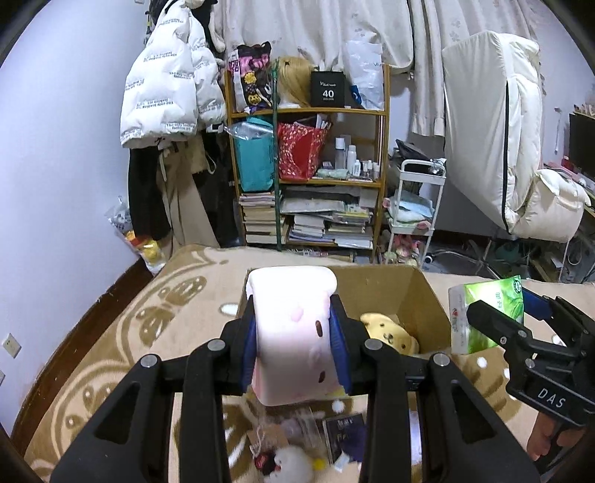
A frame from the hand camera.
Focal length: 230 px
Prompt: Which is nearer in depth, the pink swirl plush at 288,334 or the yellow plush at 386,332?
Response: The pink swirl plush, I think.

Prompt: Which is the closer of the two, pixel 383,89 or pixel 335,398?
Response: The nearer one is pixel 335,398.

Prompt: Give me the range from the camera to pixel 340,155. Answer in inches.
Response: Maybe 39.6 in.

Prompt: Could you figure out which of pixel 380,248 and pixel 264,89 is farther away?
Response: pixel 380,248

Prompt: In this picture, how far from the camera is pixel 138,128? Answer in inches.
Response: It's about 22.0 in away.

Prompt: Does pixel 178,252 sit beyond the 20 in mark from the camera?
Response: Yep.

